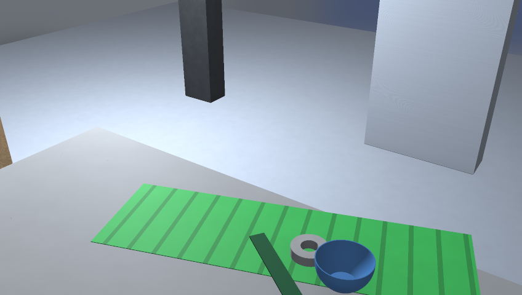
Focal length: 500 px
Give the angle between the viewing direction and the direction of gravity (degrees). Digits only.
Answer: 62
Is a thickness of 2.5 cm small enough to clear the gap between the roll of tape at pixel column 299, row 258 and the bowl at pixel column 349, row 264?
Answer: no
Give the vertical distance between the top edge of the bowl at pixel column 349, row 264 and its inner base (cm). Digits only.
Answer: 5.0
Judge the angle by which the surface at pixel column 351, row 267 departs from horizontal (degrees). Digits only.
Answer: 48
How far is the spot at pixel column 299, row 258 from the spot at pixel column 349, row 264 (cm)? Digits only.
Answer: 8.7
